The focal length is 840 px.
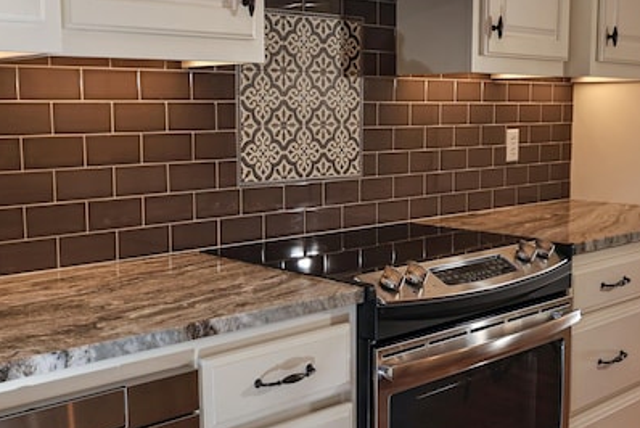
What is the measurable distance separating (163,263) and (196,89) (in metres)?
0.46

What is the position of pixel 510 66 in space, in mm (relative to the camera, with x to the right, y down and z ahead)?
(586, -452, 2583)

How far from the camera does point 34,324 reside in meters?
1.44

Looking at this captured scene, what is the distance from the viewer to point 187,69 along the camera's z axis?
7.01 feet

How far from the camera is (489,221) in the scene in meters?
2.78

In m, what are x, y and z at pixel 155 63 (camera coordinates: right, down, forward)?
(-0.40, -0.37, 2.07)

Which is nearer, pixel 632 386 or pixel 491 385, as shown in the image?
pixel 491 385

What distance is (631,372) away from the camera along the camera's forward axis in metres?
2.61

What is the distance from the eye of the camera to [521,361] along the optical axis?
214 centimetres

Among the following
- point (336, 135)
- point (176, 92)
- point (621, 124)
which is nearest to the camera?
point (176, 92)

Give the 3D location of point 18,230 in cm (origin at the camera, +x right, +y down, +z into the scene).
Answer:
(-67, 4, 188)

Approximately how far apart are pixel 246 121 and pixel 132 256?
0.48 meters

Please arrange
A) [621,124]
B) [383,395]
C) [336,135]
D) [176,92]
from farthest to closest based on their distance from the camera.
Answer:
[621,124] > [336,135] > [176,92] > [383,395]

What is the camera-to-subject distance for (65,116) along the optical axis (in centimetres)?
192

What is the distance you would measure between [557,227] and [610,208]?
575mm

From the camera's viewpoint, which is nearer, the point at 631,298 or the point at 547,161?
the point at 631,298

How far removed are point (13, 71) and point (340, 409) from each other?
1007 millimetres

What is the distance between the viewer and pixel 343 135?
2.52 m

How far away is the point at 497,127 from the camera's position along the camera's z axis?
3.05 m

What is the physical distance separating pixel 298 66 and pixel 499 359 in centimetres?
97

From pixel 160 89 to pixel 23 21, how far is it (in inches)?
23.1

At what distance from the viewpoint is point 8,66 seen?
5.99 feet

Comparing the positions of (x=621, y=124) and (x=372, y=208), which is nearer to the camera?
(x=372, y=208)
